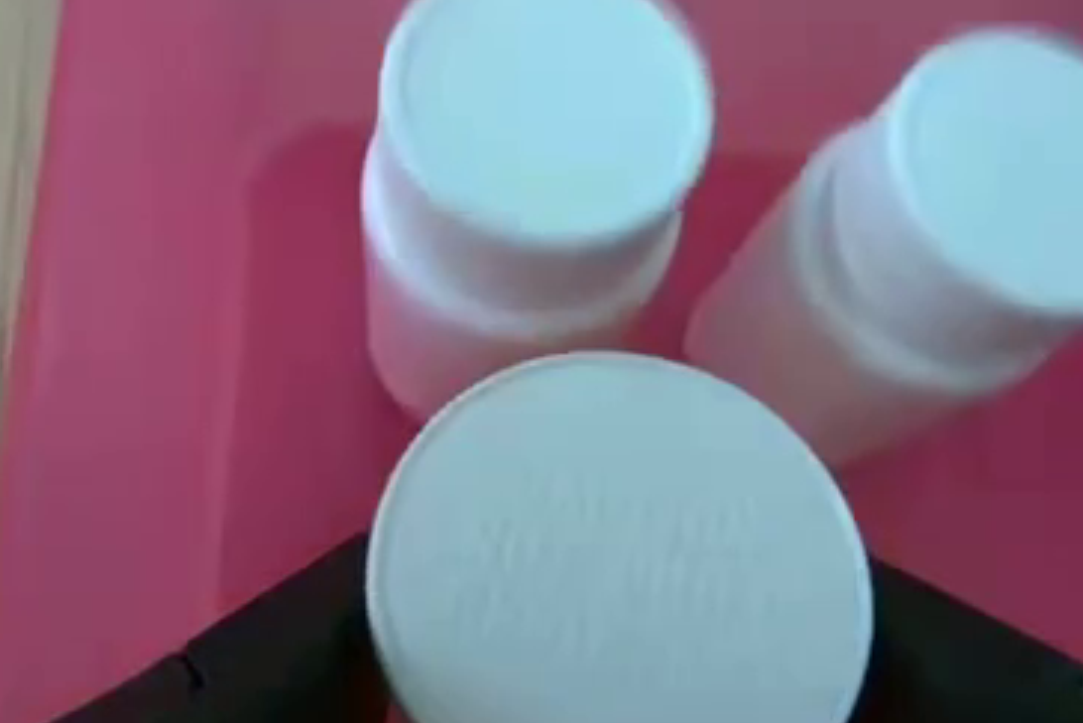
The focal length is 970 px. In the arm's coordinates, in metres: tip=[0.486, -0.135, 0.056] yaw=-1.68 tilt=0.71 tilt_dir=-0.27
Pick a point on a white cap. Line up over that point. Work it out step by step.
White cap: pixel (623, 578)
Spot straight below the gripper: (616, 589)
Gap right in the image ≈ -0.006 m
Gap up in the image ≈ -0.004 m
Image right, in the arm's axes = (cos(yaw), sin(yaw)) = (cos(-1.68), sin(-1.68)) = (-0.109, -0.994)
Image up, in the arm's axes = (-sin(yaw), cos(yaw)) = (0.994, -0.109)
Move = gap right × image right + gap up × image up = -0.006 × (-0.109, -0.994) + (-0.004) × (0.994, -0.109) = (-0.003, 0.006) m
Goal = tip + move = (0.486, -0.135) + (-0.003, 0.006) = (0.483, -0.129) m
Distance to move = √((-0.003)² + 0.006²) = 0.007 m
Lined up already (within 0.02 m)? 0.007 < 0.02, so yes
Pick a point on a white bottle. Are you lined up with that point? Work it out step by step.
White bottle: pixel (974, 224)
Spot straight below the gripper: (616, 589)
Gap right in the image ≈ 0.039 m
Gap up in the image ≈ 0.039 m
Image right, in the arm's axes = (cos(yaw), sin(yaw)) = (cos(-1.68), sin(-1.68)) = (-0.109, -0.994)
Image up, in the arm's axes = (-sin(yaw), cos(yaw)) = (0.994, -0.109)
Move = gap right × image right + gap up × image up = 0.039 × (-0.109, -0.994) + 0.039 × (0.994, -0.109) = (0.035, -0.043) m
Goal = tip + move = (0.486, -0.135) + (0.035, -0.043) = (0.521, -0.178) m
Distance to move = √(0.035² + (-0.043)²) = 0.055 m
Lined up (within 0.02 m)? 0.055 ≥ 0.02, so no
